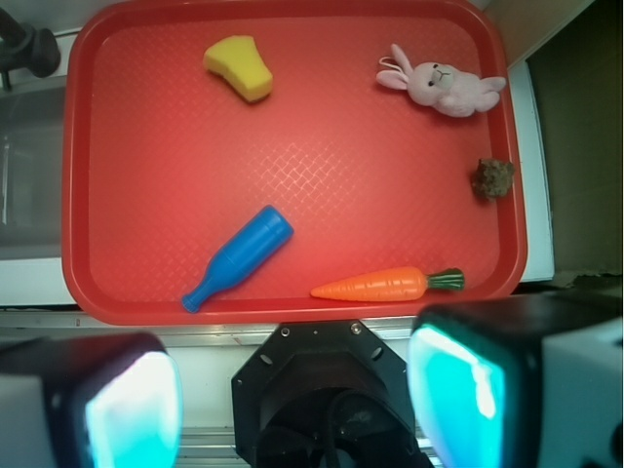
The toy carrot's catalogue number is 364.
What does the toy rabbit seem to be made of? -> Soft plush fabric
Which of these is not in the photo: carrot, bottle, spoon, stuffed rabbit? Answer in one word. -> Spoon
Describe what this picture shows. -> A red tray seen from above holds a yellow block-like item, a toy rabbit, a rough brown lump, a blue bottle and a toy carrot, with dark robot gripper parts at the bottom edge.
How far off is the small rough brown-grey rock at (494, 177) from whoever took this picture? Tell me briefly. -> About 10.6 inches.
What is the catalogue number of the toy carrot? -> The toy carrot's catalogue number is 364.
